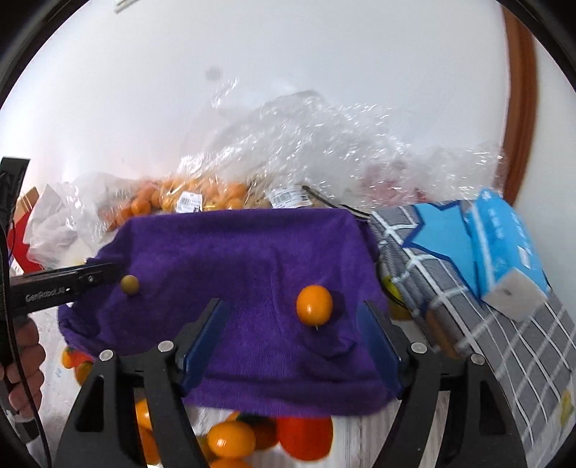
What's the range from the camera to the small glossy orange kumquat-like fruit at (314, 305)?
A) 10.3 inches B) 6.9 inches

B)

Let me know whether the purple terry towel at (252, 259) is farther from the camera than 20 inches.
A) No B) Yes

A)

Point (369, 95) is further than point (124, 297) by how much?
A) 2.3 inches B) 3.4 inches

B)

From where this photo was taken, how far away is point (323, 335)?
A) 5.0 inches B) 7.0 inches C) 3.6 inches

B)

